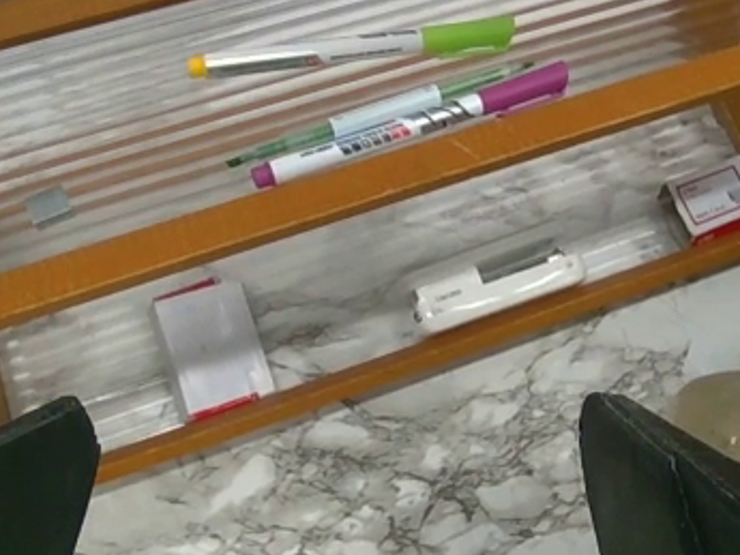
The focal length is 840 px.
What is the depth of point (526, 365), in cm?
48.4
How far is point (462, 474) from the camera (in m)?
0.461
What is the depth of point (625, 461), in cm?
12.5
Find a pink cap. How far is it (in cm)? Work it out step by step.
Location: (548, 82)
Edge pixels: (484, 103), (567, 75)
Apparent size = √((567 - 484)² + (103 - 75)²) = 88 px
True size ≈ 3.9 cm
Depth = focal length × true size / apparent size = 840 × 3.9 / 88 = 37.2 cm
